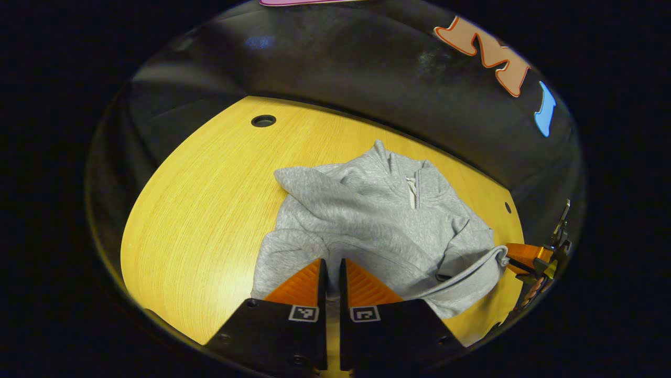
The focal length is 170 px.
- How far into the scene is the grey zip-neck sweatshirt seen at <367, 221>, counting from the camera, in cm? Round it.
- ~18 cm.
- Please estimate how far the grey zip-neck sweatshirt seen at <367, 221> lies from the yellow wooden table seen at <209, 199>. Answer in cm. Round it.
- ~20 cm.
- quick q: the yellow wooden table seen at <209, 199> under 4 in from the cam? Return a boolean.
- False
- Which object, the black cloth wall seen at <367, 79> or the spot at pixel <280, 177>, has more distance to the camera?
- The black cloth wall seen at <367, 79>.
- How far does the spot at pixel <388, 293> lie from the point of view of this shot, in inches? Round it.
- ~3 in.
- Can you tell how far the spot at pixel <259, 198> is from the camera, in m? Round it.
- ~0.20 m.
